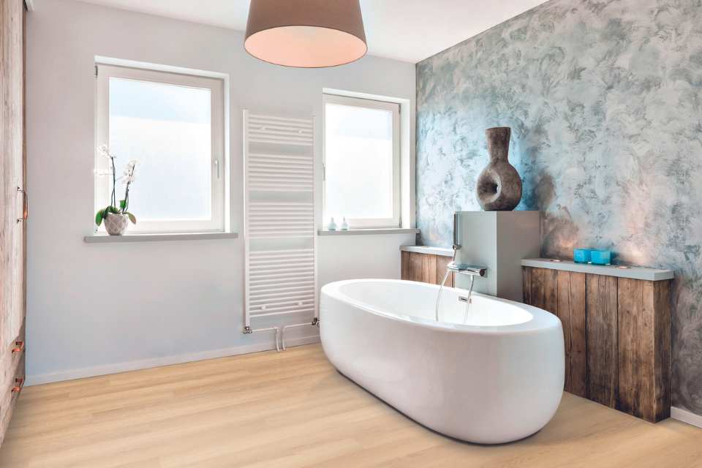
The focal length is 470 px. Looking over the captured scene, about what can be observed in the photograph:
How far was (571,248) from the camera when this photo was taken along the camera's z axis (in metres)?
2.87

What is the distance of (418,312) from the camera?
3.36 m

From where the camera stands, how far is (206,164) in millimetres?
3508

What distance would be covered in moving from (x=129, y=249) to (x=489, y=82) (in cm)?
278

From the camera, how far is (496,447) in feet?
6.77

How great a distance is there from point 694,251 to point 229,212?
9.30 feet

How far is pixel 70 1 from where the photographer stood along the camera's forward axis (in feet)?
9.67

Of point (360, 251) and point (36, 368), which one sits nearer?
point (36, 368)

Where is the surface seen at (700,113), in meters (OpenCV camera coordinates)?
(1.67, -0.58, 2.24)

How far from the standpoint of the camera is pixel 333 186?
13.3 feet

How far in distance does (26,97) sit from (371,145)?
2567 millimetres

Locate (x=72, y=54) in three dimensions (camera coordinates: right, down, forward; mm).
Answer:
(-1762, -1134, 2951)

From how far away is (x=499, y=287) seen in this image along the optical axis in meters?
2.95

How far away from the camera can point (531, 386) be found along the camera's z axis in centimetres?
200

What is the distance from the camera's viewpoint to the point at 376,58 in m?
4.00

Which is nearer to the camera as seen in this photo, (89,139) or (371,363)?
(371,363)

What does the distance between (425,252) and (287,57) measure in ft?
6.84

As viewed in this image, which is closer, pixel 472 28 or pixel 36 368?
pixel 36 368

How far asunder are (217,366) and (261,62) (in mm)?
2247

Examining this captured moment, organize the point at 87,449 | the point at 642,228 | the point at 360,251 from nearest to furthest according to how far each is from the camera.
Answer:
1. the point at 87,449
2. the point at 642,228
3. the point at 360,251

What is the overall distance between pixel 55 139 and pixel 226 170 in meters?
1.08

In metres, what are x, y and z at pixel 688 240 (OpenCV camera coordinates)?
(1.66, 0.03, 2.30)

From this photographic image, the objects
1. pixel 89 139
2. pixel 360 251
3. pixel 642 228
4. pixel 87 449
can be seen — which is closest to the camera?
pixel 87 449
